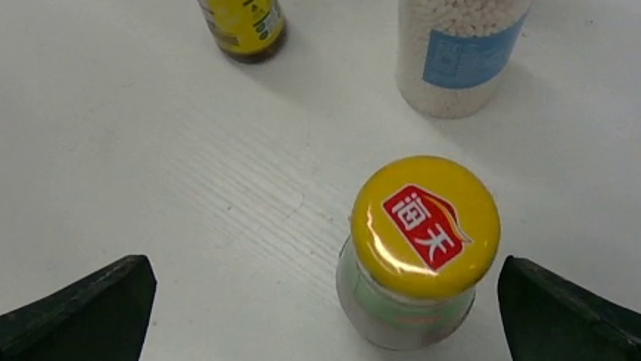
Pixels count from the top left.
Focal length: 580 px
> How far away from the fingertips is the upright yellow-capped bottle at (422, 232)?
Approximately 0.034 m
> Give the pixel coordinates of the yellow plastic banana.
Not in frame
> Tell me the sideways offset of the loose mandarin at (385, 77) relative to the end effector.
Loose mandarin not visible
